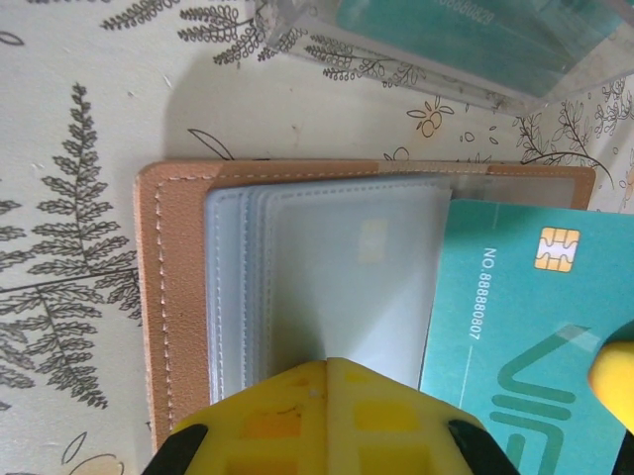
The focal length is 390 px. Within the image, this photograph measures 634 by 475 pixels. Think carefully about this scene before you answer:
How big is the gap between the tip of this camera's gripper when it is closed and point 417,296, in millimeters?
34

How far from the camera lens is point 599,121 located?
17.4cm

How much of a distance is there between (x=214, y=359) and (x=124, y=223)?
0.107ft

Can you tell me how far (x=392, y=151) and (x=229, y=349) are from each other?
6.7 cm

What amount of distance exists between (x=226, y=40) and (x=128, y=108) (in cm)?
2.3

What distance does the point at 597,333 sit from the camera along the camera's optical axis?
98 mm

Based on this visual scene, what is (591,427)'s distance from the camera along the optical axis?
10.3 centimetres

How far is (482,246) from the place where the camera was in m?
0.10

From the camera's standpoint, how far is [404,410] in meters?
0.07

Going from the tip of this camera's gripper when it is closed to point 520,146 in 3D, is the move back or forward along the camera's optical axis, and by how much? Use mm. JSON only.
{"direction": "forward", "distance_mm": 49}

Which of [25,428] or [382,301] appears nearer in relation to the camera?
[25,428]

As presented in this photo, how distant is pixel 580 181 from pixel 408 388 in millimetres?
114

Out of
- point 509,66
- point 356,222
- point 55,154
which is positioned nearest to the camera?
point 55,154

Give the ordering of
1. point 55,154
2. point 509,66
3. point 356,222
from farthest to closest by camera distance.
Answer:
point 509,66
point 356,222
point 55,154

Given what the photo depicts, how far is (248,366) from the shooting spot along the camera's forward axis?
82 millimetres

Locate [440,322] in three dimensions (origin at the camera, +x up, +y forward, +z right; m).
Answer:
(-0.024, 0.112, 0.035)

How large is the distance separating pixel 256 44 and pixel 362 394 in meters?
0.07

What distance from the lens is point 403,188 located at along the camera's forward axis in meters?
0.09

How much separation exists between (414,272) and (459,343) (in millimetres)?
27

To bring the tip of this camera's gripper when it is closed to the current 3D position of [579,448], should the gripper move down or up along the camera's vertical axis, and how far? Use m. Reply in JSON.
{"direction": "down", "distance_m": 0.024}

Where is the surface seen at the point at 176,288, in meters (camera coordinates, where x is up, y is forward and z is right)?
(-0.010, 0.074, -0.028)

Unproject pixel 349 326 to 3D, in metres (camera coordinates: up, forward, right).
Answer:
(-0.022, 0.095, 0.007)

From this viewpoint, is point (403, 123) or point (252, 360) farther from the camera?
point (403, 123)

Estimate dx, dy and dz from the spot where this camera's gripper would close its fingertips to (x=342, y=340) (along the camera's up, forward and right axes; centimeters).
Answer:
(0.9, 0.1, 0.4)

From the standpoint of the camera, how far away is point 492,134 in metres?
0.13

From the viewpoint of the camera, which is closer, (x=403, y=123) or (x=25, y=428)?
(x=25, y=428)

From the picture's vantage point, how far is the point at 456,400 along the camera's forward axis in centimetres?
11.6
